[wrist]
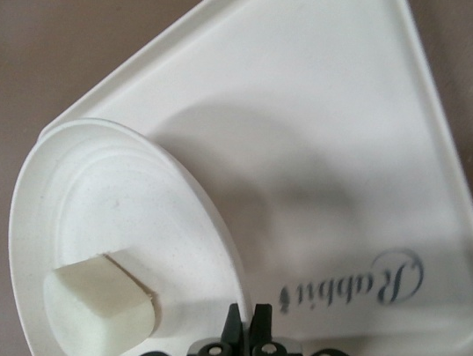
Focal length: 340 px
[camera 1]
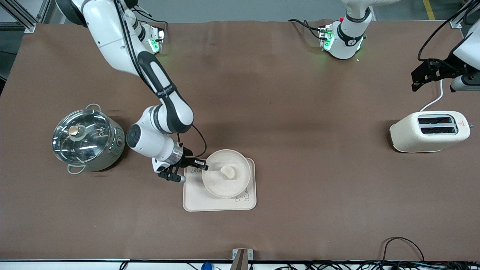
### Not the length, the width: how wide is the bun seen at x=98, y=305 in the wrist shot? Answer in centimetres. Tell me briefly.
About 5.6 centimetres across.

